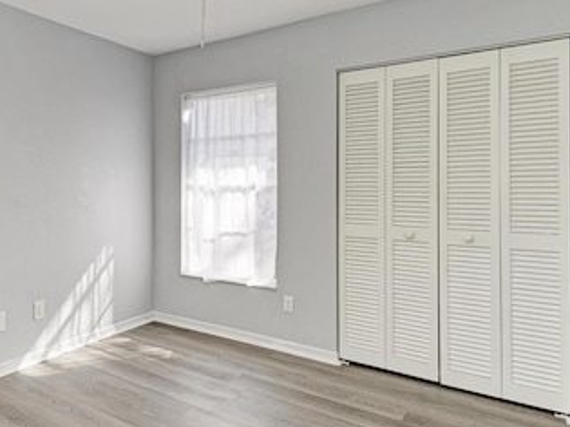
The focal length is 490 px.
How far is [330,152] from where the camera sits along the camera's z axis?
367cm

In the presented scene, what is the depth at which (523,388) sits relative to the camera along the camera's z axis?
3.22 meters

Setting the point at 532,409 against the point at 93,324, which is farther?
the point at 93,324

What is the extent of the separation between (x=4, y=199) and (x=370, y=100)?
8.47ft

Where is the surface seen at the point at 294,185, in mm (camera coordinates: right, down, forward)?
(30, -221, 3797)

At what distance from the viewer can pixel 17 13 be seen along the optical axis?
3.00m

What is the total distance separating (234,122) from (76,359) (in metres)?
2.22

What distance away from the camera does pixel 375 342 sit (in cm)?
361

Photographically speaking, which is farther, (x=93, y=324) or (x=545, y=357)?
(x=93, y=324)

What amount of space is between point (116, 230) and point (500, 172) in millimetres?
2797

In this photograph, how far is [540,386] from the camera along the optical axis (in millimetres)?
3187

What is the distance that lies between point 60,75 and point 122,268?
5.63 ft

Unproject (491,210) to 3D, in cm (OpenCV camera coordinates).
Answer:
(115, -3, 325)

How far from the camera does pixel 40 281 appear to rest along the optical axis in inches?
130

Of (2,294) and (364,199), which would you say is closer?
(2,294)

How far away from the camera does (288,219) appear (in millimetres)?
3837

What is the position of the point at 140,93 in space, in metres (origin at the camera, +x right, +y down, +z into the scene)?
(-1.32, -1.10, 4.24)

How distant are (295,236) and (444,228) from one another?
3.27 ft

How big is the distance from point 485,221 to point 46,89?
9.89 feet

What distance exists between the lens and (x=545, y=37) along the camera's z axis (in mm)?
3059

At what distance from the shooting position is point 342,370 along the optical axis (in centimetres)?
361
